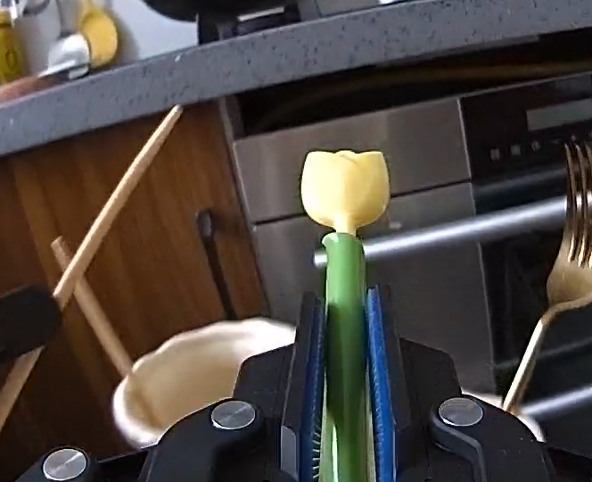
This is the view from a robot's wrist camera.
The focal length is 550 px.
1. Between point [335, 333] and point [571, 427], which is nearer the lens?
point [335, 333]
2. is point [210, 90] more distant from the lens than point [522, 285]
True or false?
false
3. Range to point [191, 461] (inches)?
2.9 inches
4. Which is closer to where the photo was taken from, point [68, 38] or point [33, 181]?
point [33, 181]
